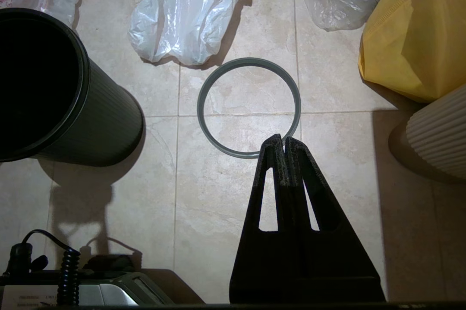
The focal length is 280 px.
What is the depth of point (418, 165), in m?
0.608
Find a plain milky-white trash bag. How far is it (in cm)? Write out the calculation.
Position in the image: (177, 29)
Edge pixels: (128, 32), (224, 32)
Span in pixels = 224 - 128 = 96 px
Actual span ≈ 22.9 cm
Distance = focal length × actual span / span in pixels = 280 × 22.9 / 96 = 66.8 cm
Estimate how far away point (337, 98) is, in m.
0.694
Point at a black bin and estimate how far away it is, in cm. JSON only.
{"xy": [51, 91], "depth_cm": 54.0}
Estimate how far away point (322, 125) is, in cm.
68.4
